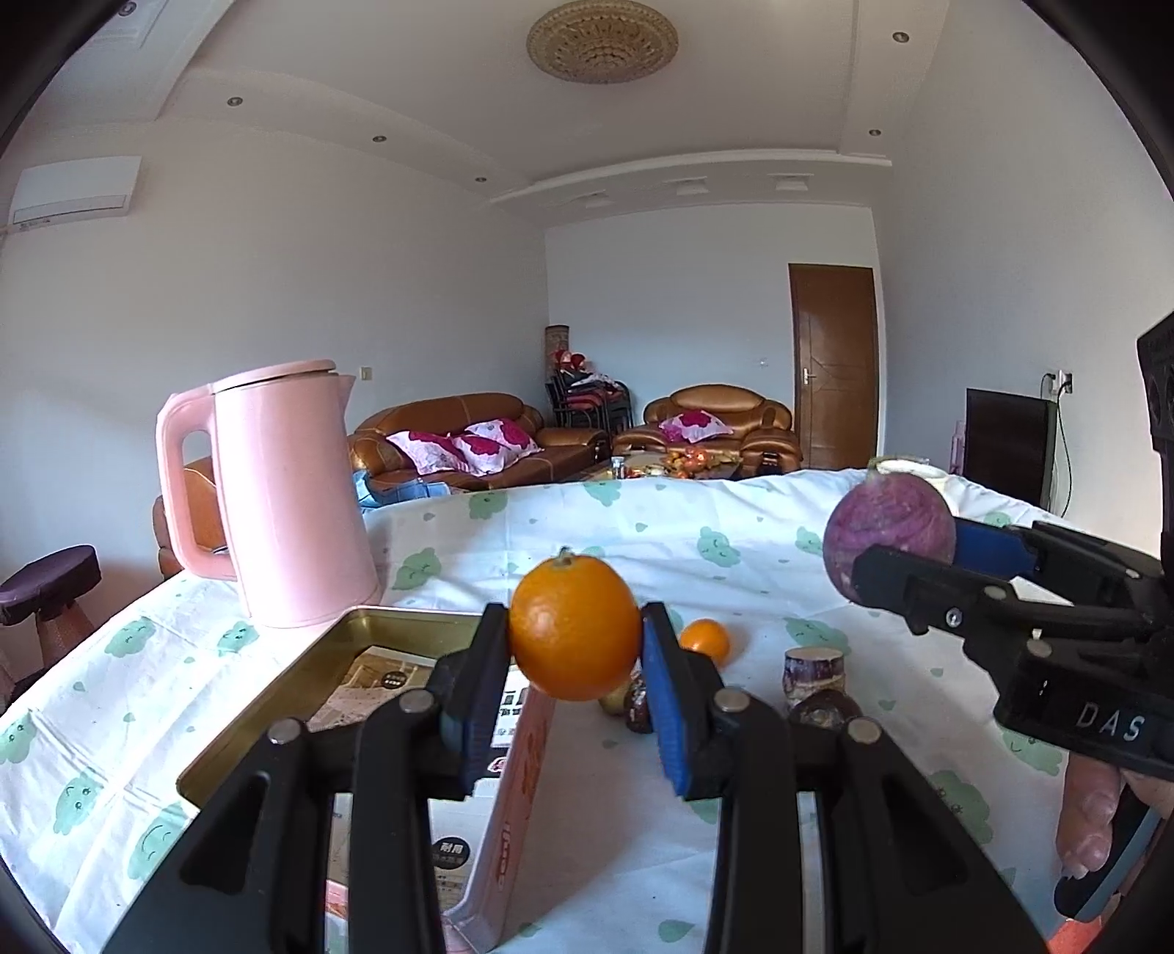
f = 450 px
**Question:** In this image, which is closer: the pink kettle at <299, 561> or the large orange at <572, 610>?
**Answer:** The large orange is closer to the camera.

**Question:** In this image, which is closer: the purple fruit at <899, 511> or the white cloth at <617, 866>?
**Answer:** The purple fruit is closer to the camera.

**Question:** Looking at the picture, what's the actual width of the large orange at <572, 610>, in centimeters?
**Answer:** Somewhere near 3.4 cm.

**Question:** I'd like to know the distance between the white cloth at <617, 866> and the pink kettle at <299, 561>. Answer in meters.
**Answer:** Roughly 0.315 m in a straight line.

